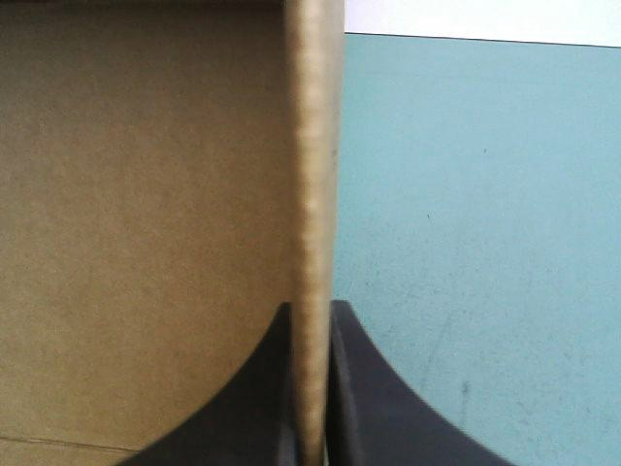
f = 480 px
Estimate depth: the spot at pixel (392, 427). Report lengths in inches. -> 2.7 in.
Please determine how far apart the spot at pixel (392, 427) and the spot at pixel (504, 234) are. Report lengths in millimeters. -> 384 mm.
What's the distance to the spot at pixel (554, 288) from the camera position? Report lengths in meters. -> 0.395 m.
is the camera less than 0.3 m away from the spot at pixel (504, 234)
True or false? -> False.
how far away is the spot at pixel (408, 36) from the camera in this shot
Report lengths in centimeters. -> 52.8 cm.
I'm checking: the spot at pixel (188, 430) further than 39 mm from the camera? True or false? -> True.
